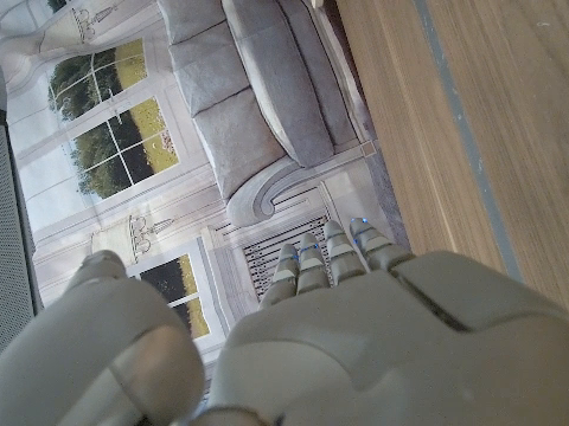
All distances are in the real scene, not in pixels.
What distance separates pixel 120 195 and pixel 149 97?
0.731 feet

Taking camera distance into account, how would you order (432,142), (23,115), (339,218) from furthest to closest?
(23,115) > (339,218) > (432,142)

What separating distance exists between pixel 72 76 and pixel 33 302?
1.141 m

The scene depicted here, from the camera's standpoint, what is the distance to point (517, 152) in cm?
22.3

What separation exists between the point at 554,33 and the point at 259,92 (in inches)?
18.82

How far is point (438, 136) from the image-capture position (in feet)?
1.099

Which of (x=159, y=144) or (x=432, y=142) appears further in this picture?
(x=159, y=144)

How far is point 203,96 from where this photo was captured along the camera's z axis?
583 mm

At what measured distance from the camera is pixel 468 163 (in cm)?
28.8

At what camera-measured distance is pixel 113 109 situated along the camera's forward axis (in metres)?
0.598

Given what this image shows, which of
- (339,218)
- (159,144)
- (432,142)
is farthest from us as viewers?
(159,144)

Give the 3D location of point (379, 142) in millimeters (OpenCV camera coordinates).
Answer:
(189, -130, 549)

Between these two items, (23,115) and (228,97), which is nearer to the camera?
(228,97)

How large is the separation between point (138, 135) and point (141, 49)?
0.670 ft

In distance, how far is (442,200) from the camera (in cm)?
36.5

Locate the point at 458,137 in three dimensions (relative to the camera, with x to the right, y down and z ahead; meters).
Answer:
(0.183, -0.073, 0.296)

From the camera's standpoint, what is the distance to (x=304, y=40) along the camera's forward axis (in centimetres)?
58.2

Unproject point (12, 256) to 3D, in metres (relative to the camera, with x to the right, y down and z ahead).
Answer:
(-1.284, 0.187, 1.155)

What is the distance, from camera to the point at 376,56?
0.456 metres

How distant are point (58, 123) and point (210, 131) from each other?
0.391 m

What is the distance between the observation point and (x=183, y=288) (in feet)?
1.822

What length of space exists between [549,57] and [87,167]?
2.530 ft

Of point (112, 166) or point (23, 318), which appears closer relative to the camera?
point (112, 166)
